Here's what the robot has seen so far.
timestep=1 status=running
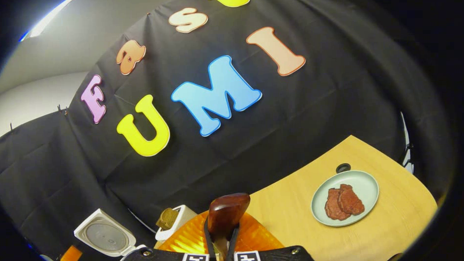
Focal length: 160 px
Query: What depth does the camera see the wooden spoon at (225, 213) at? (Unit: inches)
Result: 3
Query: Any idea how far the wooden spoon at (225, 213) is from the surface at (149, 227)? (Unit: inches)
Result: 46
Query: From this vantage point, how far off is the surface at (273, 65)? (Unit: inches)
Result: 25
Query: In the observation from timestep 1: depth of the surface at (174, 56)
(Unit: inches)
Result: 26
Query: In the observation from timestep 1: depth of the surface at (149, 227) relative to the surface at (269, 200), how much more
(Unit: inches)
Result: 11
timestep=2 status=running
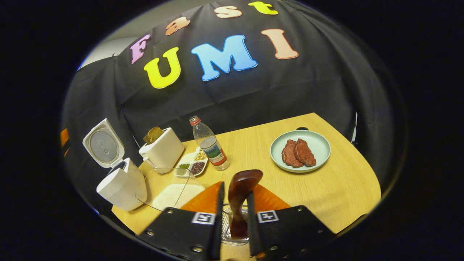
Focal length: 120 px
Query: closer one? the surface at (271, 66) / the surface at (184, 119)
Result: surface at (271, 66)
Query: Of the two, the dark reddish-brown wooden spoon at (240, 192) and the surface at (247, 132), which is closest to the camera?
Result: dark reddish-brown wooden spoon at (240, 192)
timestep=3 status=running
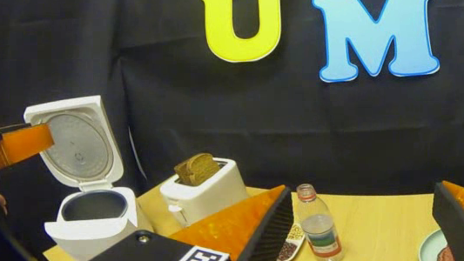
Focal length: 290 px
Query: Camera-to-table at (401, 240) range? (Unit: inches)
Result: 18
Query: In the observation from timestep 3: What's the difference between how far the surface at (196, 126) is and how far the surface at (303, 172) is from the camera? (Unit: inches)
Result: 7
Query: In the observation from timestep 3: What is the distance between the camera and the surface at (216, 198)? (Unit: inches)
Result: 26
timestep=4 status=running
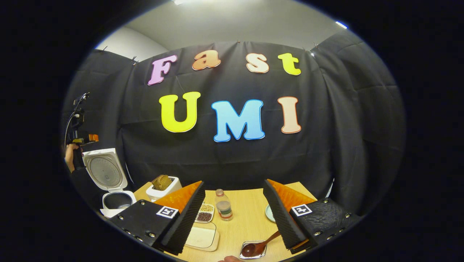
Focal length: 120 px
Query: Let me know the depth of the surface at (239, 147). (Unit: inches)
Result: 29
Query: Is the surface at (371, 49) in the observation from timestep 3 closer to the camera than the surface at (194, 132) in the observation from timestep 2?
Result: No
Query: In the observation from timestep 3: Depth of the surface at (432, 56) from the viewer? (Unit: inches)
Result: 21
